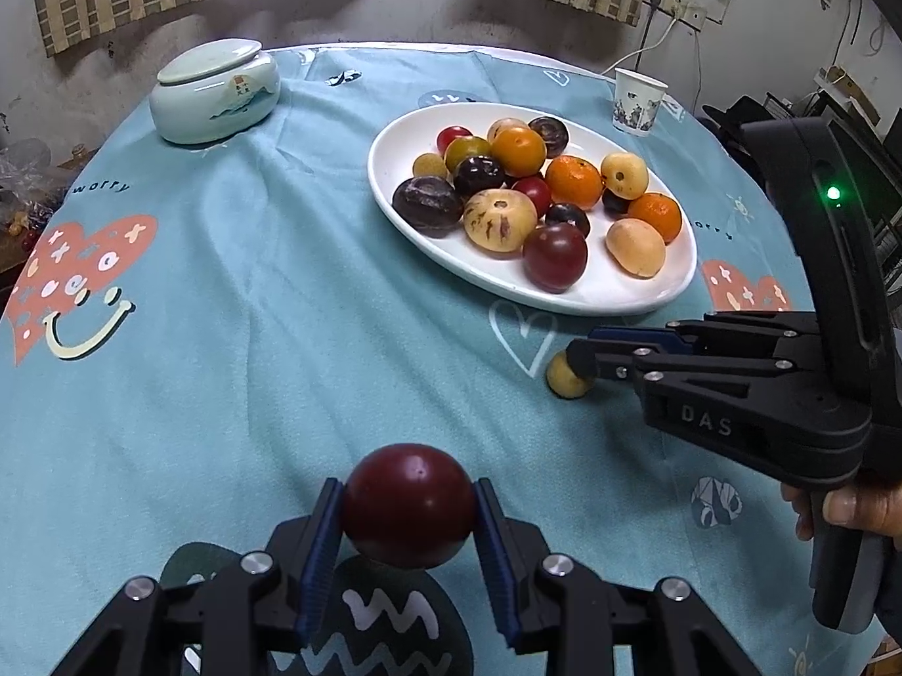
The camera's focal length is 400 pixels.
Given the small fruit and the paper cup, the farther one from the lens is the paper cup.
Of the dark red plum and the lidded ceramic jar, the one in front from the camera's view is the dark red plum.
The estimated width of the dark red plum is 1.5in.
